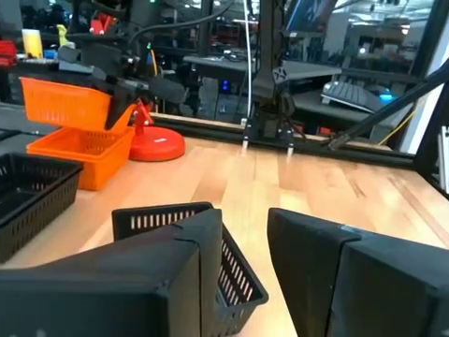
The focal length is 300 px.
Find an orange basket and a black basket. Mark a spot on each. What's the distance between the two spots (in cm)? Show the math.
Orange basket: pixel (62, 104), depth ~ 44.8 cm
Black basket: pixel (4, 199), depth ~ 40.9 cm
Offset in the image plane ~ 15.1 cm
Depth offset = 44.8 - 40.9 = 3.9 cm
Distance = sqrt(offset in the image plane**2 + depth offset**2) = sqrt(15.1**2 + 3.9**2) = 15.6 cm
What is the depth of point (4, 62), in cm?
181.8
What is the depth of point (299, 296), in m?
0.080
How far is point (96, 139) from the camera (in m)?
0.567
